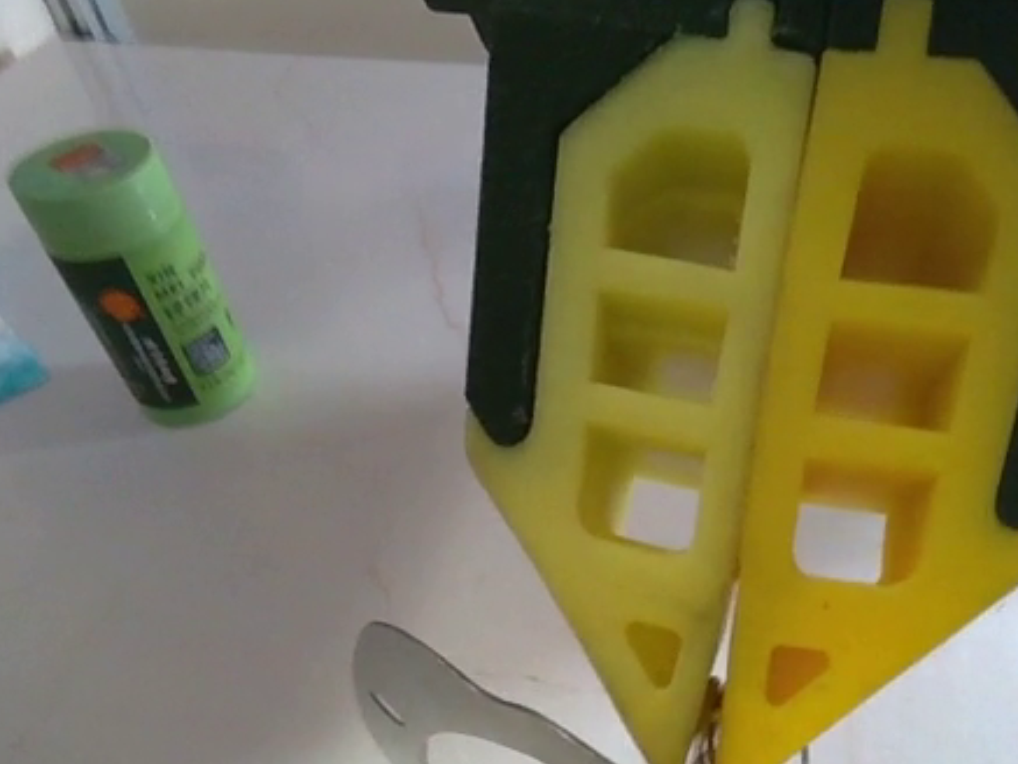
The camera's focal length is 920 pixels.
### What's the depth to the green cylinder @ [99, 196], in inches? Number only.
12.1

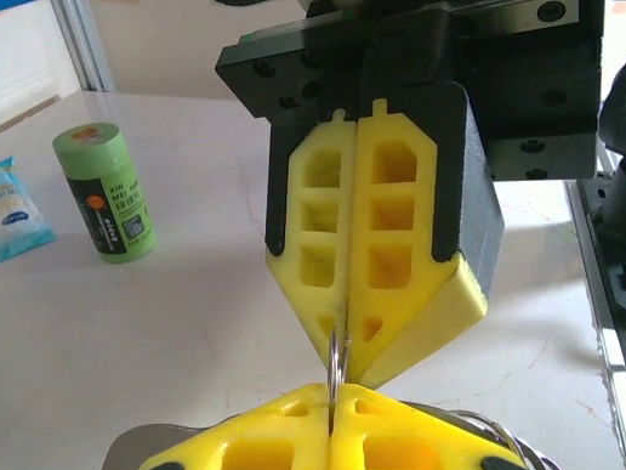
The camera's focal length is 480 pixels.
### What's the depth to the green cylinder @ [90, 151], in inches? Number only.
13.5

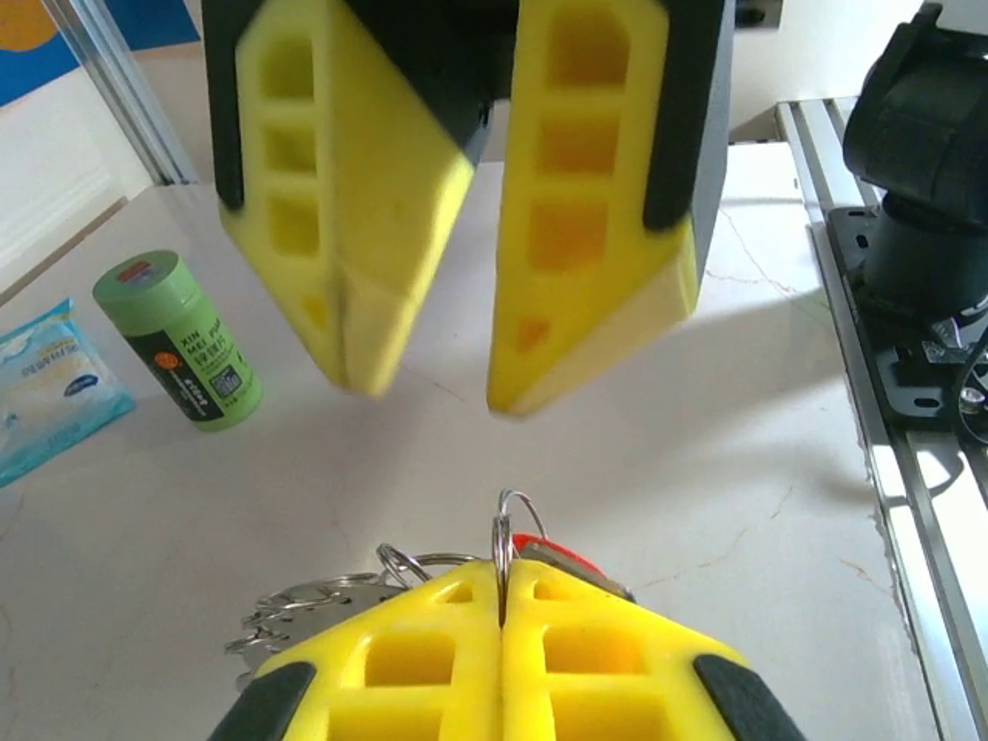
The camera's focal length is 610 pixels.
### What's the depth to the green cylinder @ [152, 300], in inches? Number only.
12.7

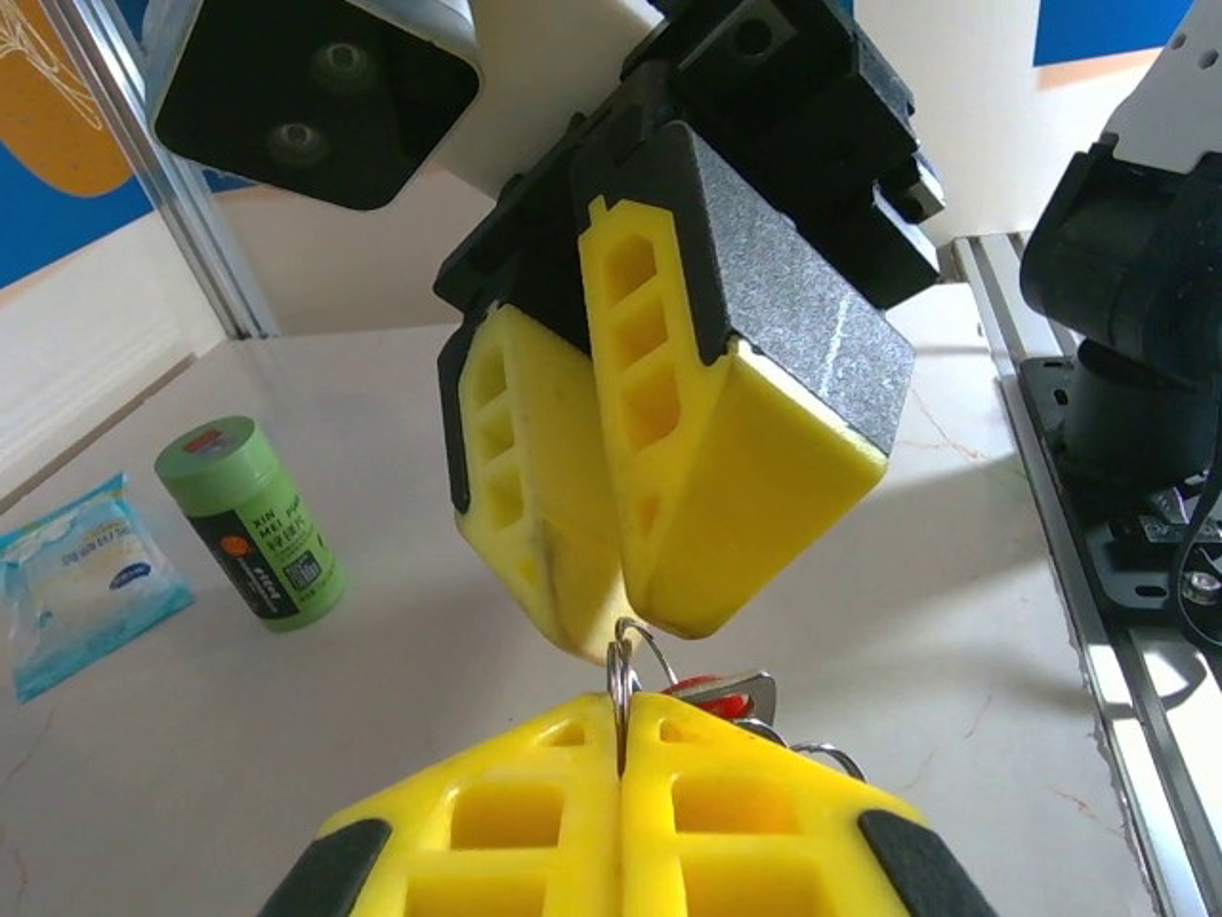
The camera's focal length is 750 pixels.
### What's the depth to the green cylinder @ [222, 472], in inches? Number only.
13.5

